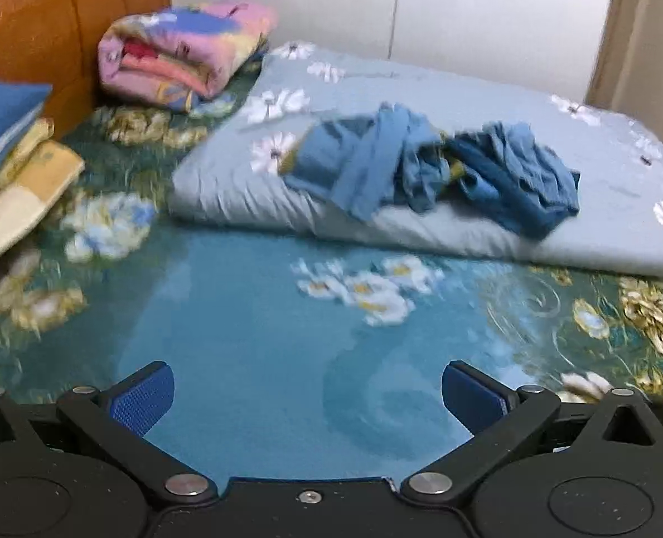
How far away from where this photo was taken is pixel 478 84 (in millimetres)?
1365

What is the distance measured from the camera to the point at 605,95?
289.7 centimetres

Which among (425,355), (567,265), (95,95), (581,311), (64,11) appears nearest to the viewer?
(425,355)

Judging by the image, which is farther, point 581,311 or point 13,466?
point 581,311

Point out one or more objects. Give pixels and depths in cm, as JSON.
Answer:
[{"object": "bed", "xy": [250, 337], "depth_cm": 54.6}]

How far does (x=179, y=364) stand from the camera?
0.501m

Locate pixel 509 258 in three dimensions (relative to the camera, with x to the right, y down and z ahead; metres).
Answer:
(0.318, -0.018, 0.694)

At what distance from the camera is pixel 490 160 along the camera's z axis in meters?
0.729

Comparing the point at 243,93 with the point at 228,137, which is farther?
the point at 243,93

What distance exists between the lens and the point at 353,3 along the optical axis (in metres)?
1.599

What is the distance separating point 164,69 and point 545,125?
1172 mm

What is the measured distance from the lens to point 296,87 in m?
1.150

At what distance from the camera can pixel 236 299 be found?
23.38 inches

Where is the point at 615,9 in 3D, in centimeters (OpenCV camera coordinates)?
(247.5, -220.0, 240.4)

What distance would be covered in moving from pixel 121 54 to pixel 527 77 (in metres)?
1.759

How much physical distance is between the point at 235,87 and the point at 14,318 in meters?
0.996

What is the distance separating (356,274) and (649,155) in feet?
4.214

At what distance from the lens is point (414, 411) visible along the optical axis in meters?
0.478
